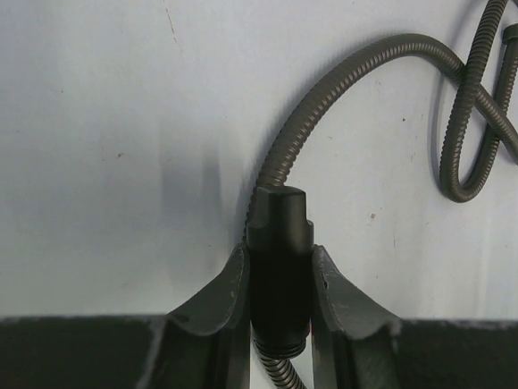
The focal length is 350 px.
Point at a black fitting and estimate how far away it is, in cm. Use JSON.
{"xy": [279, 231], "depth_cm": 11.8}
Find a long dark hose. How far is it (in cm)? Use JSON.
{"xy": [370, 57], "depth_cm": 18.8}
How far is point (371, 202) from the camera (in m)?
0.230
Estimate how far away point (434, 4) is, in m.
0.243
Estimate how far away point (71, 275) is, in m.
0.125
